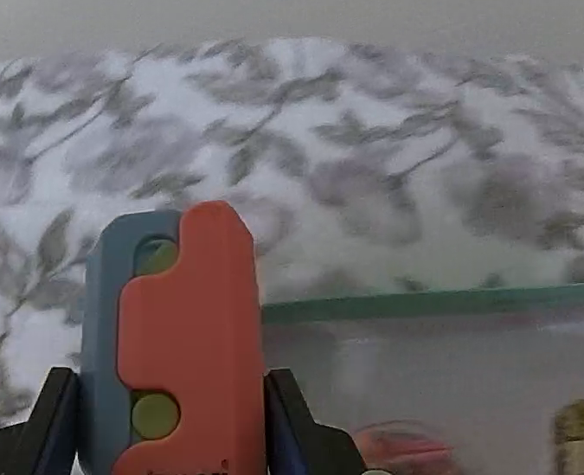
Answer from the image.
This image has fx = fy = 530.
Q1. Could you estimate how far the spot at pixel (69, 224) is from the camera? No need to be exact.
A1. 25 cm

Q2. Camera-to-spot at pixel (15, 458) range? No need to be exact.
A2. 8 cm

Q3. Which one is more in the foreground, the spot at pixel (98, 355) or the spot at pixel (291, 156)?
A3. the spot at pixel (98, 355)

